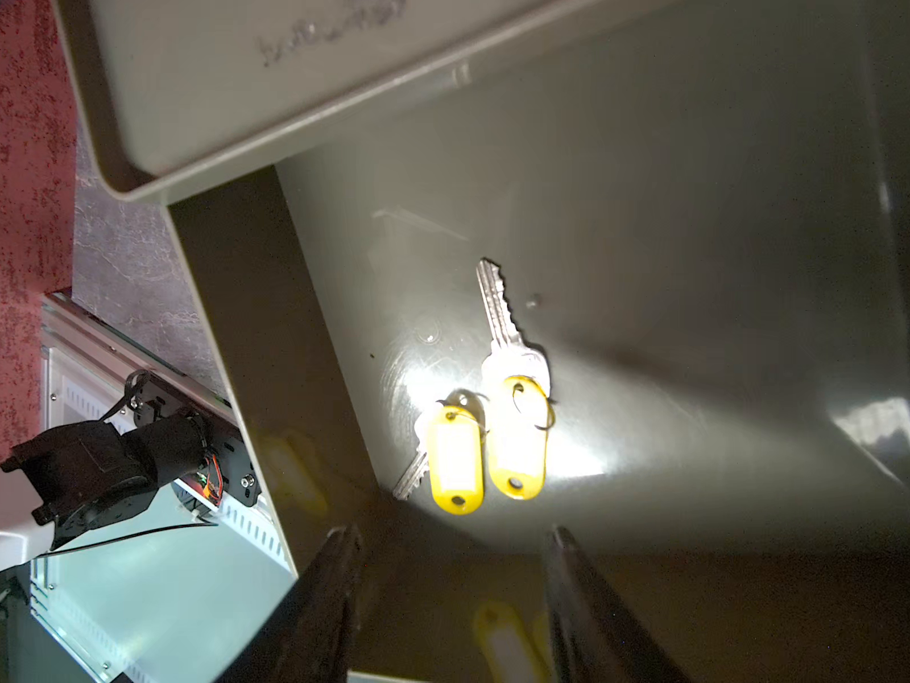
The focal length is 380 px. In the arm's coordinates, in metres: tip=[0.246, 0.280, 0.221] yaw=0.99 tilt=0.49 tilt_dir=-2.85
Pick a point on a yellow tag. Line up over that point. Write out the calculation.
Yellow tag: pixel (453, 439)
Spot straight below the gripper: (507, 447)
Offset right in the image: about -0.022 m
Offset up in the image: about 0.000 m
Image right, in the arm's axes = (cos(yaw), sin(yaw)) = (cos(0.99), sin(0.99)) = (0.549, 0.836)
Image up, in the arm's axes = (-sin(yaw), cos(yaw)) = (-0.836, 0.549)
Move = offset right * image right + offset up * image up = -0.022 * (0.549, 0.836) + 0.000 * (-0.836, 0.549) = (-0.012, -0.018) m
Target = tip + move = (0.246, 0.280) + (-0.012, -0.018) = (0.234, 0.262) m
Distance to move = sqrt((-0.012)^2 + (-0.018)^2) = 0.022 m
Lined up to begin with (within 0.02 m)? 0.022 >= 0.02, so no
